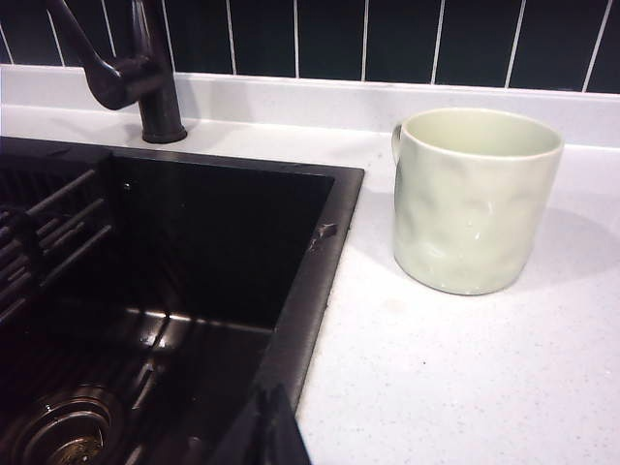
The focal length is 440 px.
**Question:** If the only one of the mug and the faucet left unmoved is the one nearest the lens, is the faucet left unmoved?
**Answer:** no

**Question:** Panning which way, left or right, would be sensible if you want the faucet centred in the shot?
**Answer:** left

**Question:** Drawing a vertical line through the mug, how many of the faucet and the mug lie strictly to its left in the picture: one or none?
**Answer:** one

